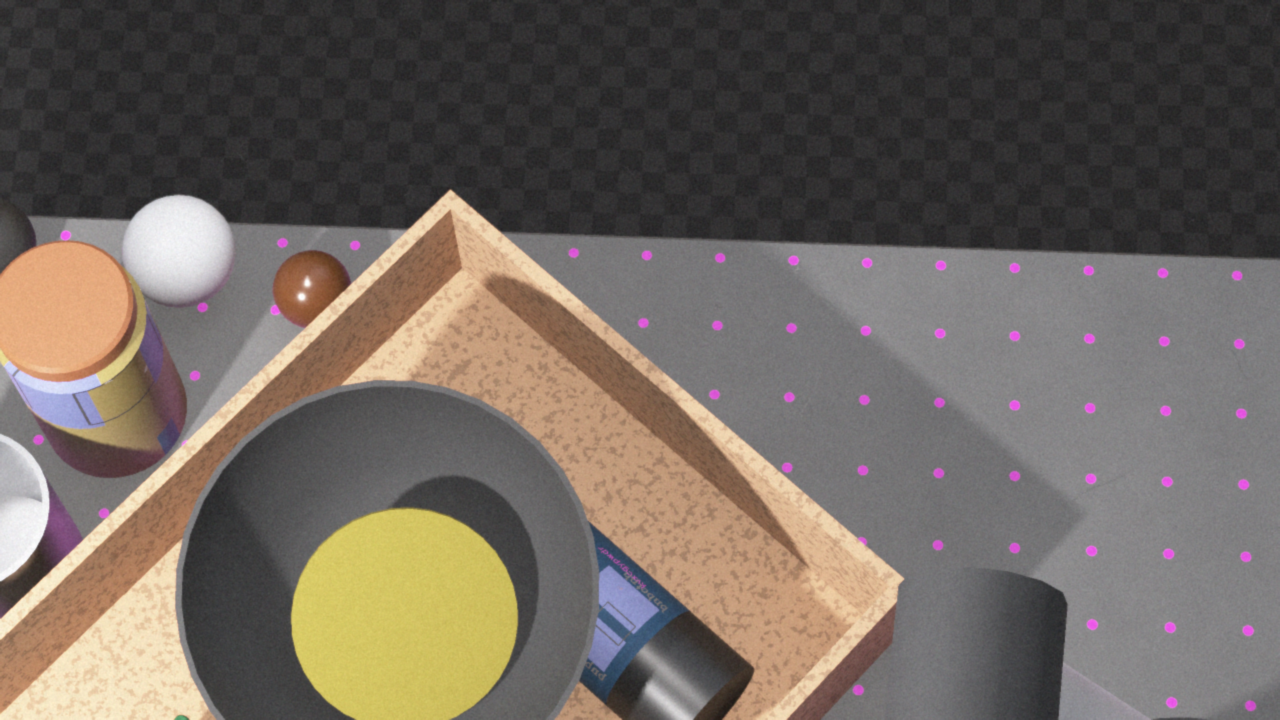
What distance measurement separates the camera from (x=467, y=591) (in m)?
1.356

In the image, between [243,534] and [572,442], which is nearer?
[243,534]

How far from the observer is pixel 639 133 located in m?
2.438

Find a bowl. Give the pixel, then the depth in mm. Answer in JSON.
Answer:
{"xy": [354, 477], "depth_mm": 1386}

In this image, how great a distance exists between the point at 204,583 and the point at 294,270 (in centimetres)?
19.4

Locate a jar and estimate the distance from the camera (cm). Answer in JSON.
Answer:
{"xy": [89, 359], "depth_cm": 134.1}

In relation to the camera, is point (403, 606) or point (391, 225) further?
point (391, 225)

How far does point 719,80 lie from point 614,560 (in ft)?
3.667

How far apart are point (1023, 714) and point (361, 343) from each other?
0.558 meters

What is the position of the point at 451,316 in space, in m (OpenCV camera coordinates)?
(-0.096, -0.022, 1.495)

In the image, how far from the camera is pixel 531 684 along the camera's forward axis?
135.5 cm

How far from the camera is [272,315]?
4.925ft

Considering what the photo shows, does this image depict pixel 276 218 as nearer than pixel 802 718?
No

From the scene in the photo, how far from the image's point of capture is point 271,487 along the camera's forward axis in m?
1.368

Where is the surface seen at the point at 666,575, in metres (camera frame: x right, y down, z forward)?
(0.013, 0.106, 1.441)

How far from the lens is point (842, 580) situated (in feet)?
4.634

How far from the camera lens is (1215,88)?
2441mm

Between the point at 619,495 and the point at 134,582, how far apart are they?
0.242 meters

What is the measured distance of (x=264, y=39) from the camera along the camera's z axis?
8.133 feet
